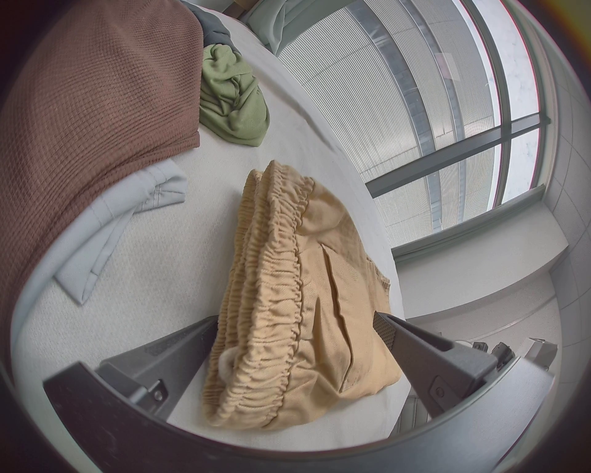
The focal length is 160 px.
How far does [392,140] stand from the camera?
3.287 ft

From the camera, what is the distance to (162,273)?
0.065m

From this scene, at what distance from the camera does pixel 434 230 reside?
1544 mm

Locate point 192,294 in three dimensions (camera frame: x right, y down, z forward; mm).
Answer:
(-55, 31, 74)

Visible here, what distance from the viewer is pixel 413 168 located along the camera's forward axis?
1103mm

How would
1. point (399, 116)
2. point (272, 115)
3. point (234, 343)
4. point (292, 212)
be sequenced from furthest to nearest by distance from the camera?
point (399, 116) > point (272, 115) > point (292, 212) > point (234, 343)

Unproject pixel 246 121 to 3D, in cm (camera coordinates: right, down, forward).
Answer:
(-4.5, -10.7, 12.4)

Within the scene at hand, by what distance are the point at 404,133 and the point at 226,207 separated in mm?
1415

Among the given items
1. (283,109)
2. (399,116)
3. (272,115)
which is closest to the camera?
(272,115)

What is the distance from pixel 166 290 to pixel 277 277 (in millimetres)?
57

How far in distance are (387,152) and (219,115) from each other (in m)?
1.394

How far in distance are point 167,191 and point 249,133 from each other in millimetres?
100

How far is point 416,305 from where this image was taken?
4.910 ft

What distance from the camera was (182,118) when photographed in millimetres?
77

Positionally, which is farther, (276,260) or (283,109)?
(283,109)

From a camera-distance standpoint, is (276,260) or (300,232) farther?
(300,232)

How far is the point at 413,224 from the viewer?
162.4cm

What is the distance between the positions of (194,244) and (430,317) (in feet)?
7.891

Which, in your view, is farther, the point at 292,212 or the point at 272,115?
the point at 272,115

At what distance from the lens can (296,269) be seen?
8.3 centimetres

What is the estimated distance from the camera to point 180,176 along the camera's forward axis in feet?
0.265

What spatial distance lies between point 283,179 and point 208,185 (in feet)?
0.181

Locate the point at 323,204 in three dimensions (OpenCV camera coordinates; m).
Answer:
(0.021, -0.025, 0.120)
